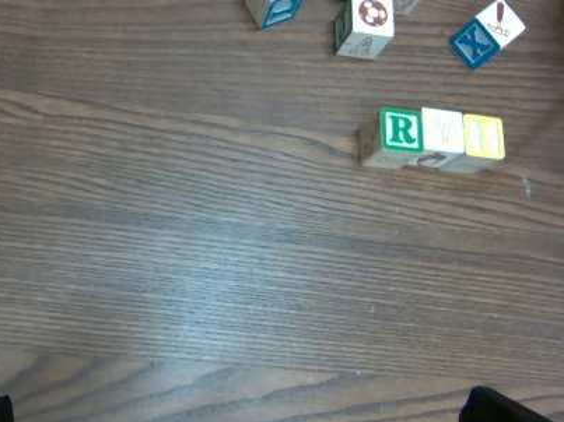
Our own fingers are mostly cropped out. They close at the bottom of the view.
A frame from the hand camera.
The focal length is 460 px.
| lateral move to align with the white cube located at (364, 21) | right: 9.9 cm |
| vertical aim offset for the white cube located at (364, 21), gripper frame | up: 7.8 cm |
| remaining stroke from the jaw tips to the white cube located at (364, 21) | 27.3 cm |
